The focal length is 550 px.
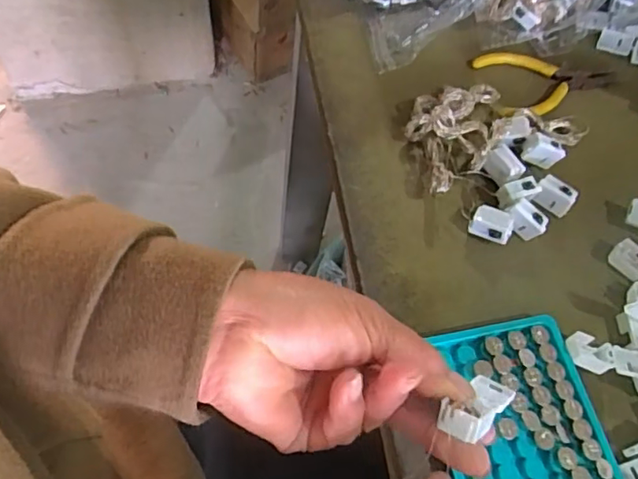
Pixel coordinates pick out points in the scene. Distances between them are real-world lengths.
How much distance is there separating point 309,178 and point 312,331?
0.57m

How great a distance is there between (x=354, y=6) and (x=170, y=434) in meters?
0.36

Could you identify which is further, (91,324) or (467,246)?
(467,246)

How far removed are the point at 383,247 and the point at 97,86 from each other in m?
1.07

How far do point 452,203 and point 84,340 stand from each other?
10.06 inches

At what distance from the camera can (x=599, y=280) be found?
37.5 centimetres

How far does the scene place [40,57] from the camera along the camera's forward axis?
1.15 metres

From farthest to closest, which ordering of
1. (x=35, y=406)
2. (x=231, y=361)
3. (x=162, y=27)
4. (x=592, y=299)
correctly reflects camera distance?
(x=162, y=27) → (x=592, y=299) → (x=35, y=406) → (x=231, y=361)

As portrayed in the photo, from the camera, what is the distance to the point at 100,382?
231 mm

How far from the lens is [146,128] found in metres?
1.27

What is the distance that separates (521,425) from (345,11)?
0.34m

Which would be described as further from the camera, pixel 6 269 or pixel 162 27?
pixel 162 27

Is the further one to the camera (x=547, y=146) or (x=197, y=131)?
(x=197, y=131)

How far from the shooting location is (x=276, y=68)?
4.250ft

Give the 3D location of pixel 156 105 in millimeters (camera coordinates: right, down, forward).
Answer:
(-372, -305, 1266)

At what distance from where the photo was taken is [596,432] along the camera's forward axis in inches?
12.42

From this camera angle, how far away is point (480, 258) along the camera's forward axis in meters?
0.38

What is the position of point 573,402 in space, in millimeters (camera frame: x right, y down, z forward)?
(148, 95, 322)

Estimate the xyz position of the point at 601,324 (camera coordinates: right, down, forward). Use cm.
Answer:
(18.4, 5.5, 36.0)

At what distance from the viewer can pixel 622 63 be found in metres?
0.46

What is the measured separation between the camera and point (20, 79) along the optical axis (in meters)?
1.19

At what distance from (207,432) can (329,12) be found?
369mm

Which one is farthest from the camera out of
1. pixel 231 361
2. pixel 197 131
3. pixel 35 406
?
pixel 197 131
